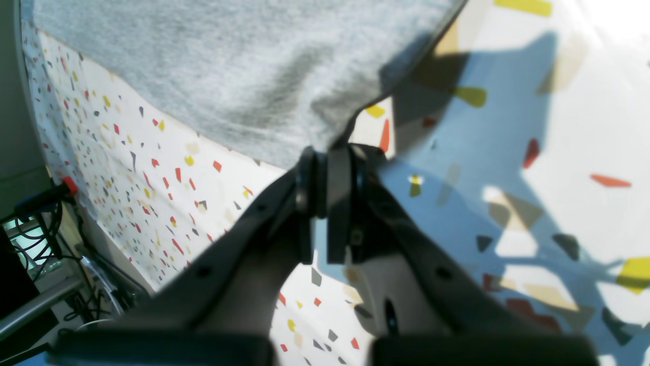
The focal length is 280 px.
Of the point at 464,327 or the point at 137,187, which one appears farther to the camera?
the point at 137,187

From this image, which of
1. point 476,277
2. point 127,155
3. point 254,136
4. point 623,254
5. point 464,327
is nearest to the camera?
point 464,327

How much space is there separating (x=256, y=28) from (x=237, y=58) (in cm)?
2.0

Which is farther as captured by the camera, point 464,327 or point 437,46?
point 437,46

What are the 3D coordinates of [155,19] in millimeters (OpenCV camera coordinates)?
(-95, -90, 149)

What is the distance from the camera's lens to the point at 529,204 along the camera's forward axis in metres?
0.081

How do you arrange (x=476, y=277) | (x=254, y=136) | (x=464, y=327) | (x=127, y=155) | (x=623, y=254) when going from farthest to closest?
1. (x=127, y=155)
2. (x=254, y=136)
3. (x=476, y=277)
4. (x=623, y=254)
5. (x=464, y=327)

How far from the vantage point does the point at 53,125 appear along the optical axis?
40.5 centimetres

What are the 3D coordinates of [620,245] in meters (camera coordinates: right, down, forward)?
(0.077, 0.016, 0.072)

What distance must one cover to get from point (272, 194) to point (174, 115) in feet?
0.425

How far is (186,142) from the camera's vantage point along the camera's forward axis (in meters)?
0.187

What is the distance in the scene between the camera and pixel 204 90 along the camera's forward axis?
0.490 feet

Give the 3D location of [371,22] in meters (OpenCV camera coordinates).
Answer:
(0.013, -0.052, 0.087)

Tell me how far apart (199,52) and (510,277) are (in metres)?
0.169

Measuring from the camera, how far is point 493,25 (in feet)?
0.231

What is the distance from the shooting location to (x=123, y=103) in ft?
0.732

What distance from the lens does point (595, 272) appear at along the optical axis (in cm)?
7.8

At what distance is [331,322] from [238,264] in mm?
125

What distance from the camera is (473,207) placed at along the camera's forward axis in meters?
0.092

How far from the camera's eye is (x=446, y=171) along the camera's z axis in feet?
0.304

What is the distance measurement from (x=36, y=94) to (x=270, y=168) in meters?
0.499

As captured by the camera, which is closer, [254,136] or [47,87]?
[254,136]

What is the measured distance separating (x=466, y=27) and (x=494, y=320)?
0.236 feet
